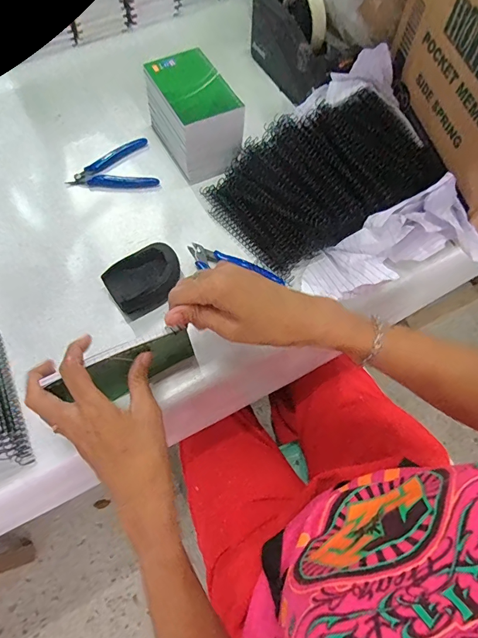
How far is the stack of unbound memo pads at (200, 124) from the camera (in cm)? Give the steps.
Edges: (152, 60), (224, 171)
Physical span ≈ 17.7 cm
Span in the image = √((224 − 152)² + (171 − 60)²) = 132 px
Focal length ≈ 400 px
Depth = focal length × physical span ÷ span in the image = 400 × 17.7 ÷ 132 = 53.6 cm
